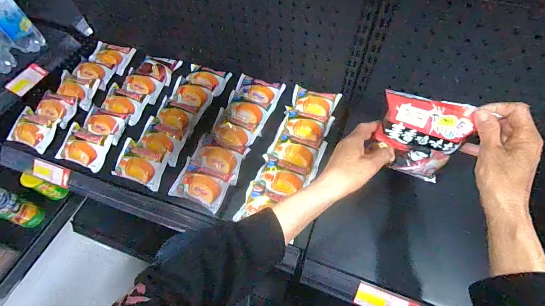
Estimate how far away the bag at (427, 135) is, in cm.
42.4
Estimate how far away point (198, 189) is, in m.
0.486
